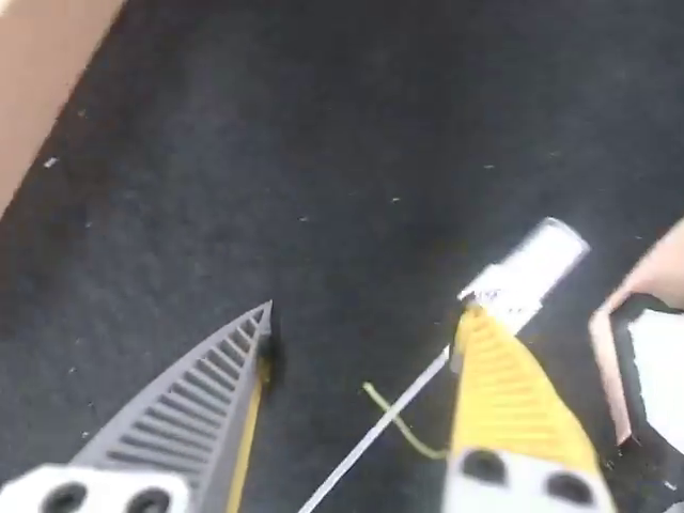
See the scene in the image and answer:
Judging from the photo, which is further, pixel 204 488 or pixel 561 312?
pixel 561 312

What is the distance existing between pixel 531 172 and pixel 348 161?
66mm

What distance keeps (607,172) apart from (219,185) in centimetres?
14.2

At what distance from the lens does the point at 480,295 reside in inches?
7.40

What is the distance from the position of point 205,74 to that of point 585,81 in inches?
5.21

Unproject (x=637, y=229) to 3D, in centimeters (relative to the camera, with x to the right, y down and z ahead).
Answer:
(11.4, -0.7, 18.1)

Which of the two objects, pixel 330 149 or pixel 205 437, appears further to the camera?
pixel 330 149

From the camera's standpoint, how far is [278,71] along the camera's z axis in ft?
0.562

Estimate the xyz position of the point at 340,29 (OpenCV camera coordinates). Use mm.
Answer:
(3, -75, 167)

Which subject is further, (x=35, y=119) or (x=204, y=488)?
(x=35, y=119)

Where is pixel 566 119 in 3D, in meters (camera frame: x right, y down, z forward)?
(0.083, -0.046, 0.172)

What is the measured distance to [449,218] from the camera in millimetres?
181

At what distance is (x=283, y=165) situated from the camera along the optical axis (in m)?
0.179

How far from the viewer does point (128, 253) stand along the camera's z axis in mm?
191

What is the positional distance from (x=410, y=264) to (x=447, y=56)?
75 millimetres

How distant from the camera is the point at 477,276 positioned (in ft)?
0.612

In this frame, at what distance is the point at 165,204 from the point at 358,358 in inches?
3.81

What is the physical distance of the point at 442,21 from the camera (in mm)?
165

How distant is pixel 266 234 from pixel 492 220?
85 mm

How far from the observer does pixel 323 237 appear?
18.5 centimetres

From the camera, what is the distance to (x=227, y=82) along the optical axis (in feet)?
0.568
